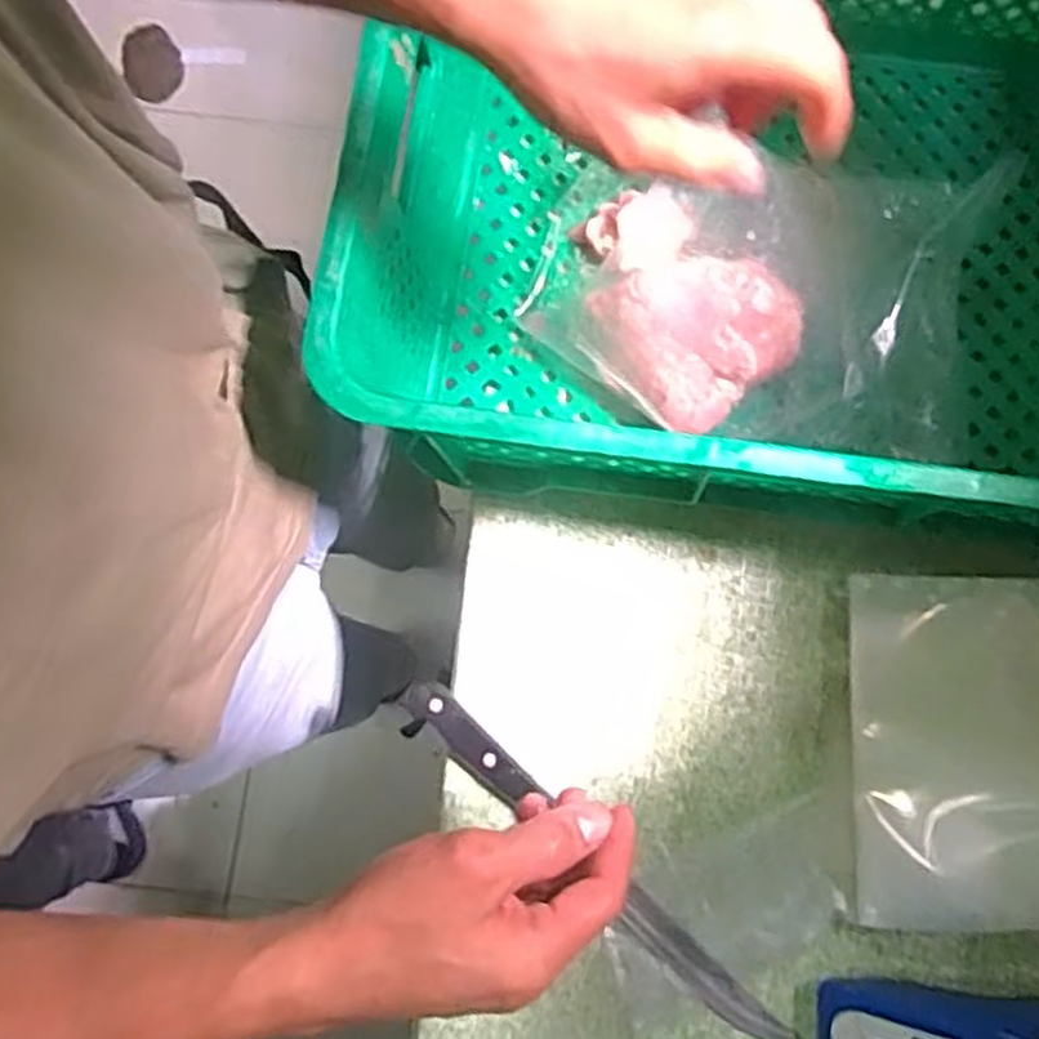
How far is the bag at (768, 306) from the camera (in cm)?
55.5
